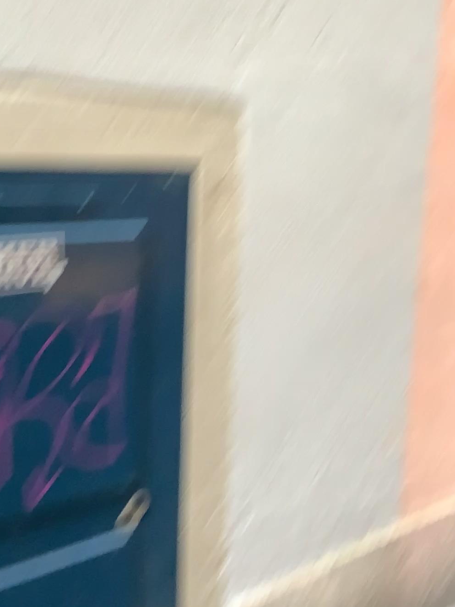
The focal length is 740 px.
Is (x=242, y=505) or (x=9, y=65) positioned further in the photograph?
(x=242, y=505)

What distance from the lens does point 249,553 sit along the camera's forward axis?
1.64 meters

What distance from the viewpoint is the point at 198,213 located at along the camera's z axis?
1.38 m

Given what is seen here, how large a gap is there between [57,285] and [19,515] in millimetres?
390

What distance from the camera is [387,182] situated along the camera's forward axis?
1702 mm

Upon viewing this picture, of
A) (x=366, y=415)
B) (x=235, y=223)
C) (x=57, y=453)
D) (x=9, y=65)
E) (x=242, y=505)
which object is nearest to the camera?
(x=9, y=65)

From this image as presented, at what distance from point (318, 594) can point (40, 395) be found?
94 cm

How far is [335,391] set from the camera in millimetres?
1725

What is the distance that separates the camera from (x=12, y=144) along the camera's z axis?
3.72ft

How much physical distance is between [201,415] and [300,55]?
0.75m

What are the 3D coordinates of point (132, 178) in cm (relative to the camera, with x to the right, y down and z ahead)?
(-16, -22, 128)

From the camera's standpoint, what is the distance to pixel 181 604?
1535mm

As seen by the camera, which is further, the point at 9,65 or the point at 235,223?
the point at 235,223

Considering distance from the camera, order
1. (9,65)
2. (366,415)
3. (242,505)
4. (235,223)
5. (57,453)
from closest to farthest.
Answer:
1. (9,65)
2. (57,453)
3. (235,223)
4. (242,505)
5. (366,415)

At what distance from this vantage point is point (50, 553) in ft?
4.31

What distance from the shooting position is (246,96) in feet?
4.57

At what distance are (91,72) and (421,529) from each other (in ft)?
5.01

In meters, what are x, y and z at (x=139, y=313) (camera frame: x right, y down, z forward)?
(-0.16, 0.02, 1.35)

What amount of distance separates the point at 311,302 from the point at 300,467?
0.38 m

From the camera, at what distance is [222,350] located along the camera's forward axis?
58.2 inches

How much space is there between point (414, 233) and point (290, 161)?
0.47m

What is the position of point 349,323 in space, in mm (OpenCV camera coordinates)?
(283, 46, 1708)
